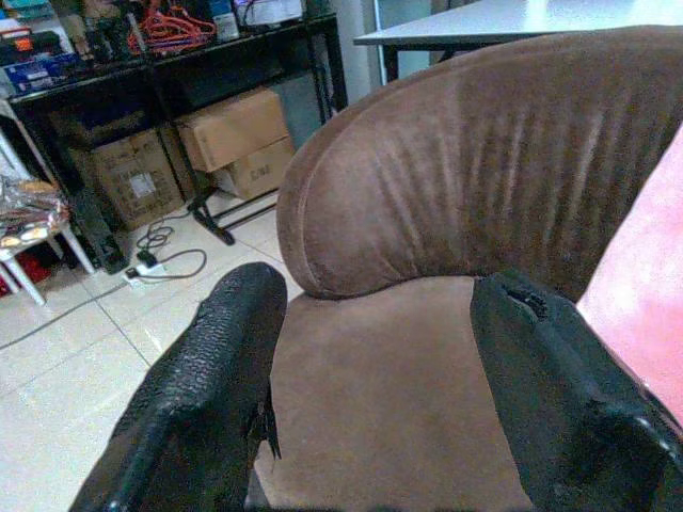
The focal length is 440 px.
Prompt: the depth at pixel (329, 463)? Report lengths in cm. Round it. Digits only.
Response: 51

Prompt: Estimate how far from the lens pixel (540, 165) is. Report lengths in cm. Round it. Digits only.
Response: 65

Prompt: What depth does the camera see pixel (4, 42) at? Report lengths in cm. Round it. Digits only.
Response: 164

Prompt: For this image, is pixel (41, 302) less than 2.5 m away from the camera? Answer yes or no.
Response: Yes

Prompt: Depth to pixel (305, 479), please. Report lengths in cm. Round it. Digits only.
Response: 51

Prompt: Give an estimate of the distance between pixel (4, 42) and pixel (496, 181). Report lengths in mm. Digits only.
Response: 1920

